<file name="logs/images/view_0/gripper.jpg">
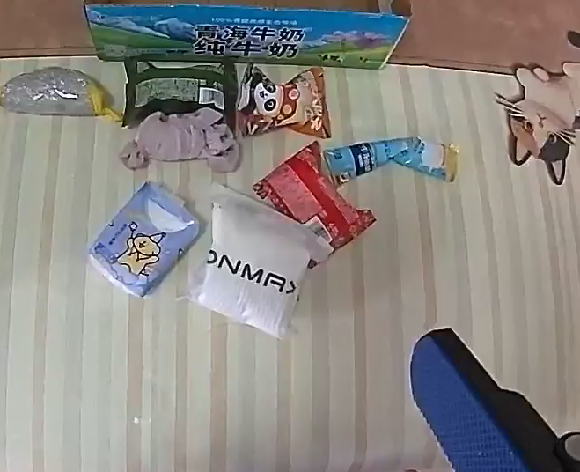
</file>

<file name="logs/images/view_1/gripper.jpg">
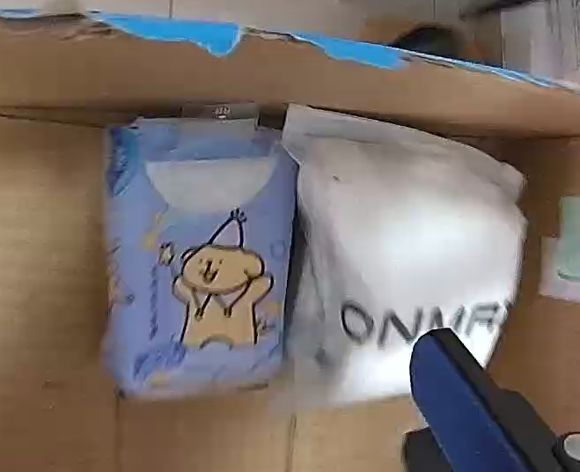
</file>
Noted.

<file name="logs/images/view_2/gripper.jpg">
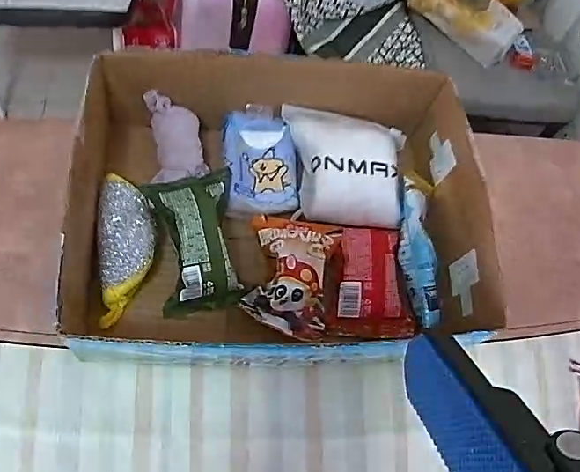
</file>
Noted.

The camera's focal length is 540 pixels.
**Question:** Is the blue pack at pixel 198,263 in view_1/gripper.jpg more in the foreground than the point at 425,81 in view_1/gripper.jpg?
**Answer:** no

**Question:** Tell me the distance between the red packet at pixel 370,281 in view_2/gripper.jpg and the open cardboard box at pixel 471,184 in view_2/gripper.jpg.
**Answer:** 121 mm

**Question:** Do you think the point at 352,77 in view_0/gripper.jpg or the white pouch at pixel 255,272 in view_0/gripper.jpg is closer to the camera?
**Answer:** the white pouch at pixel 255,272 in view_0/gripper.jpg

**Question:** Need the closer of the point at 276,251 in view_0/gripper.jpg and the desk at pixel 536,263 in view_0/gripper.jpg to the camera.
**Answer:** the point at 276,251 in view_0/gripper.jpg

